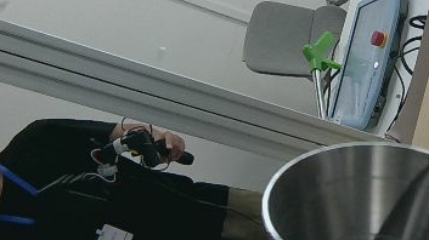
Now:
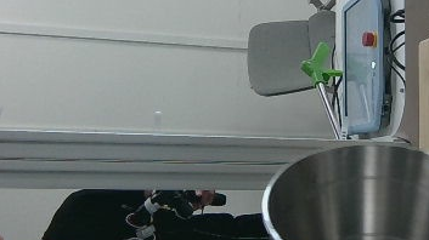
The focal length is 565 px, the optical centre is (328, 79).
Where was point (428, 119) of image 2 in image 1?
[427, 124]
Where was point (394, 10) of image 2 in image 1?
[412, 15]
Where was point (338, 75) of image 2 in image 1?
[336, 68]
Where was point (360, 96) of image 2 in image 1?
[352, 93]
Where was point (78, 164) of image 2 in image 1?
[73, 75]
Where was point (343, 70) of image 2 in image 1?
[342, 64]
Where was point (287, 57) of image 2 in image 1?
[286, 40]
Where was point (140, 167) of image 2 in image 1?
[133, 95]
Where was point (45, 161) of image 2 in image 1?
[41, 64]
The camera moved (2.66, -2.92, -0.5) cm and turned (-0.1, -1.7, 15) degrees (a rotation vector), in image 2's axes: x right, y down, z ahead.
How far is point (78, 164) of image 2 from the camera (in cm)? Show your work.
Same point in image 1: (73, 75)
Lens distortion: small
Without the rotation = (73, 75) rotated by (0.1, 1.7, -15) degrees = (100, 137)
Disparity in y = 137 - 164 = -27 px
Pixels from centre = 137 - 79 = 58 px
Depth = (focal length * move down - pixels from centre * move ahead) / disparity = (565 * (-2.92) - 58 * (-0.5)) / (-27) = (-1649.8 - (-29)) / (-27) = -1620.8 / (-27) = 60.0 cm
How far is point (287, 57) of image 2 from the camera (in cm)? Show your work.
Same point in image 1: (286, 40)
Lens distortion: small
Without the rotation = (286, 40) rotated by (0.1, 1.7, -15) degrees = (294, 49)
Disparity in y = 49 - 57 = -8 px, too small to triangulate
Depth ~ 215.4 cm
